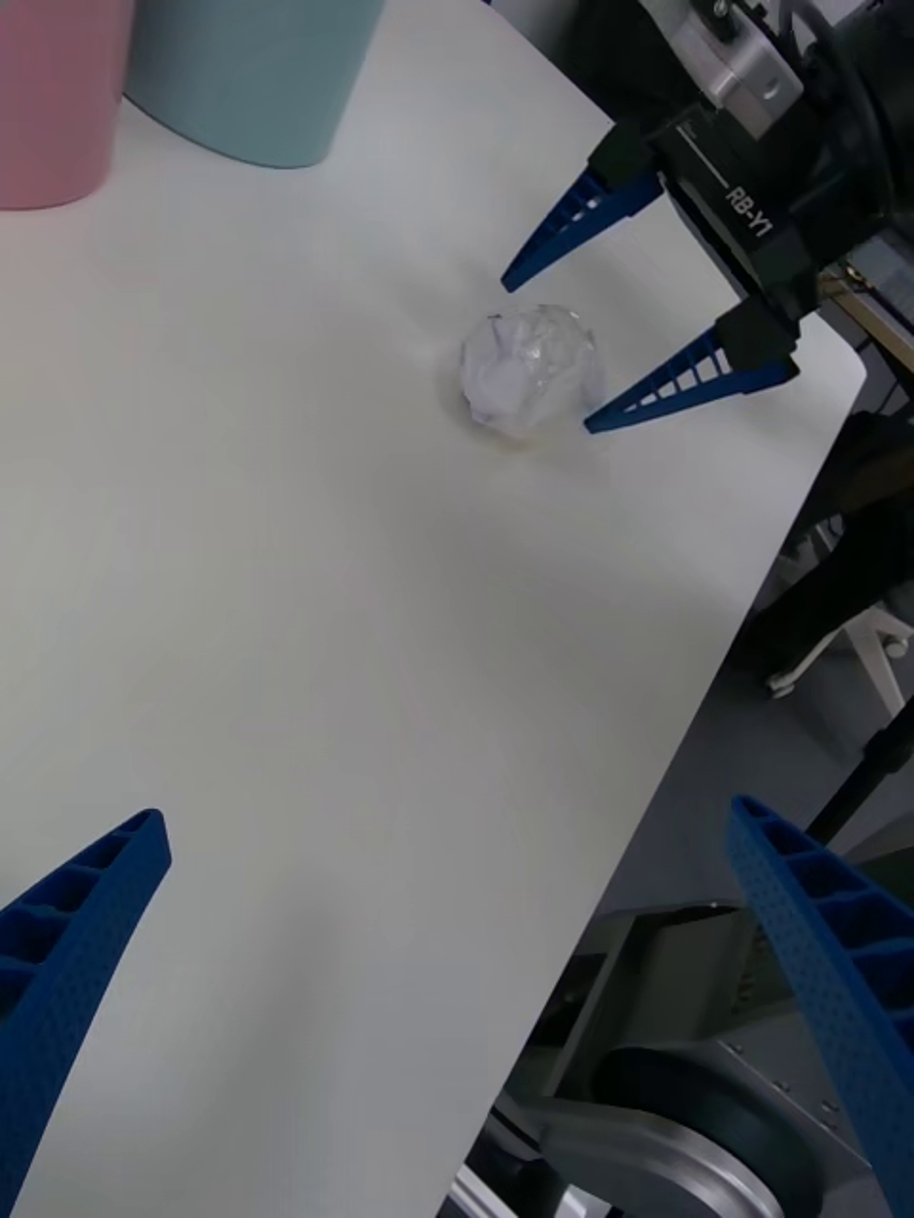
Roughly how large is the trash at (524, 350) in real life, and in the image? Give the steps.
Physical size: about 6.1 cm
Endpoints: (513, 308), (543, 422)
Size in the image = sqrt((543 - 513)^2 + (422 - 308)^2) = 118 px
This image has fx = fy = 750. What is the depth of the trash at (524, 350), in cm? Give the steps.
Depth = focal length * physical size / size in the image = 750 * 6.1 / 118 = 38.8 cm
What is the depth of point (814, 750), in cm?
176.5
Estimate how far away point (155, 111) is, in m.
0.398
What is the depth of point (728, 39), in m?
0.290
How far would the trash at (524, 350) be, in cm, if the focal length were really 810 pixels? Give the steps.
Depth = focal length * physical size / size in the image = 810 * 6.1 / 118 = 41.9 cm
